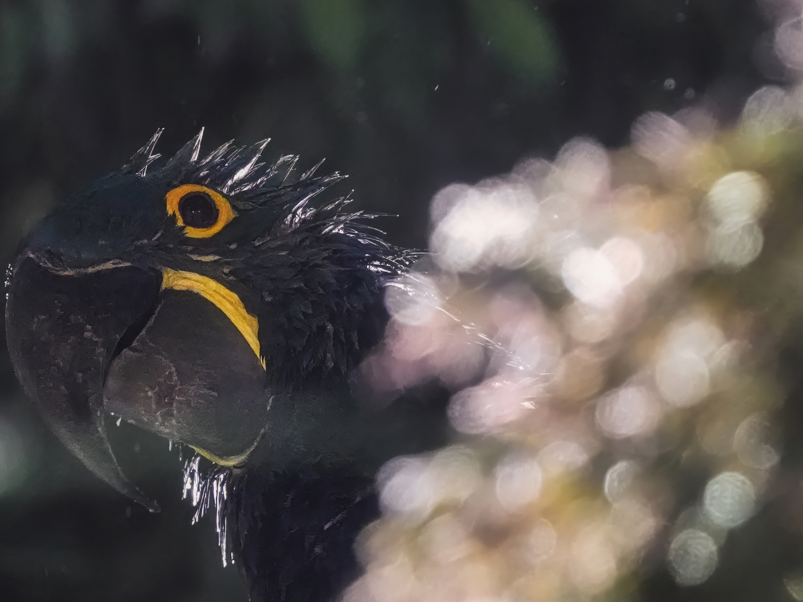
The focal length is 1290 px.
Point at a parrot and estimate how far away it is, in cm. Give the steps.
Location: (224, 352)
Opposite edges: (117, 175), (353, 575)
Span in the image = √((353 − 117)² + (575 − 175)²) = 464 px
Real span ≈ 16.0 cm
Distance from the camera = focal length × real span / span in the image = 1290 × 16.0 / 464 = 44.5 cm
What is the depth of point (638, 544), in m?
0.23
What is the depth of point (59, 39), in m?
0.55
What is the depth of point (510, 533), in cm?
23.5
